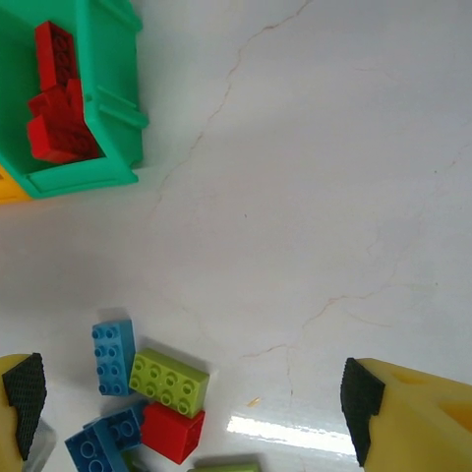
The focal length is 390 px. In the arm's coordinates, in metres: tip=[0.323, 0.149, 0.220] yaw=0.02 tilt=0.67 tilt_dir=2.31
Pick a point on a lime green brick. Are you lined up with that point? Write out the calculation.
Lime green brick: at (160, 378)
Where the gripper would land if lowered vertically: (323, 288)
Gap right in the picture ≈ -0.125 m
Gap up in the picture ≈ -0.080 m
Picture right, in the arm's axes = (cos(yaw), sin(yaw)) = (cos(0.02), sin(0.02)) = (1.000, 0.020)
Picture up, in the arm's axes = (-sin(yaw), cos(yaw)) = (-0.020, 1.000)
Move = gap right * picture right + gap up * picture up = -0.125 * (1.000, 0.020) + (-0.080) * (-0.020, 1.000) = (-0.123, -0.083) m
Goal = tip + move = (0.323, 0.149) + (-0.123, -0.083) = (0.200, 0.066) m
Length of the move = sqrt((-0.123)^2 + (-0.083)^2) = 0.148 m
Lined up (within 0.02 m)? 0.148 >= 0.02, so no
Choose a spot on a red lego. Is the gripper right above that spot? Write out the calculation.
Red lego: at (173, 435)
Where the gripper would land if lowered vertically: (323, 288)
Gap right in the picture ≈ -0.106 m
Gap up in the picture ≈ -0.118 m
Picture right, in the arm's axes = (cos(yaw), sin(yaw)) = (cos(0.02), sin(0.02)) = (1.000, 0.020)
Picture up, in the arm's axes = (-sin(yaw), cos(yaw)) = (-0.020, 1.000)
Move = gap right * picture right + gap up * picture up = -0.106 * (1.000, 0.020) + (-0.118) * (-0.020, 1.000) = (-0.104, -0.120) m
Goal = tip + move = (0.323, 0.149) + (-0.104, -0.120) = (0.219, 0.029) m
Length of the move = sqrt((-0.104)^2 + (-0.120)^2) = 0.159 m
Lined up (within 0.02 m)? 0.159 >= 0.02, so no
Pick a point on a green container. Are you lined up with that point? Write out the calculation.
Green container: at (103, 27)
Where the gripper would land if lowered vertically: (323, 288)
Gap right in the picture ≈ -0.156 m
Gap up in the picture ≈ 0.201 m
Picture right, in the arm's axes = (cos(yaw), sin(yaw)) = (cos(0.02), sin(0.02)) = (1.000, 0.020)
Picture up, in the arm's axes = (-sin(yaw), cos(yaw)) = (-0.020, 1.000)
Move = gap right * picture right + gap up * picture up = -0.156 * (1.000, 0.020) + 0.201 * (-0.020, 1.000) = (-0.160, 0.198) m
Goal = tip + move = (0.323, 0.149) + (-0.160, 0.198) = (0.163, 0.347) m
Length of the move = sqrt((-0.160)^2 + 0.198^2) = 0.255 m
Lined up (within 0.02 m)? 0.255 >= 0.02, so no
